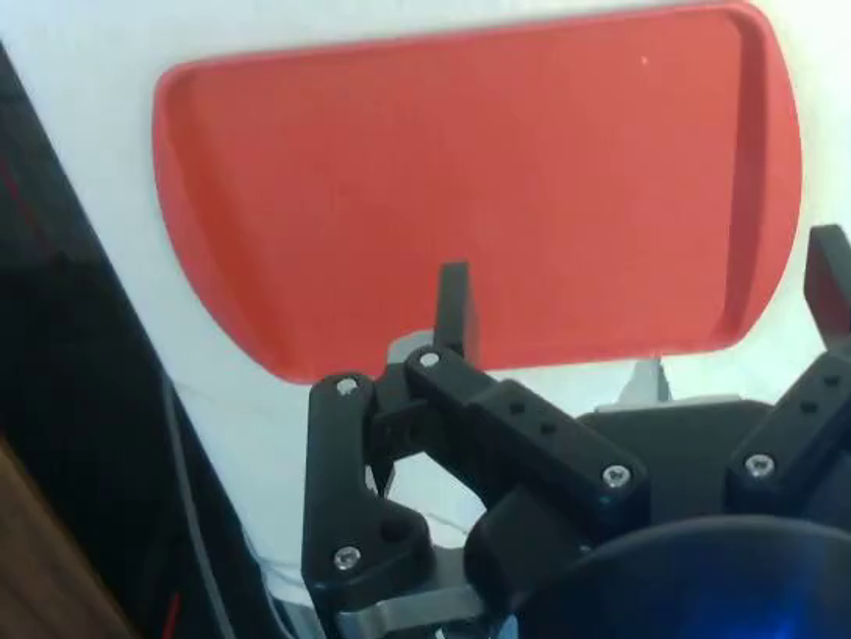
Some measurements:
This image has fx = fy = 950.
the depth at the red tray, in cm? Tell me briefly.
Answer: Around 60 centimeters.
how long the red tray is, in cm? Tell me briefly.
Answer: close to 39 centimeters
